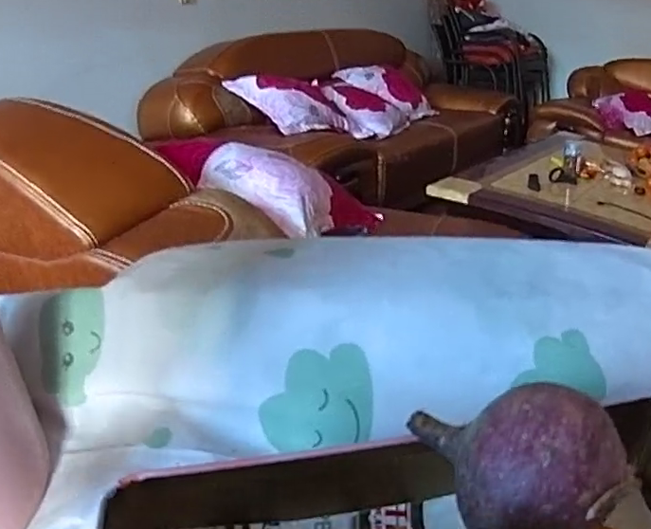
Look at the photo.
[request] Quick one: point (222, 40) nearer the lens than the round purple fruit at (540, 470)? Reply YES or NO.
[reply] NO
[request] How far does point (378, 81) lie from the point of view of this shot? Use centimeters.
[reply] 286.4 centimeters
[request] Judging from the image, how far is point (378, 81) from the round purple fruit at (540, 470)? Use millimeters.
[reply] 2921 millimeters
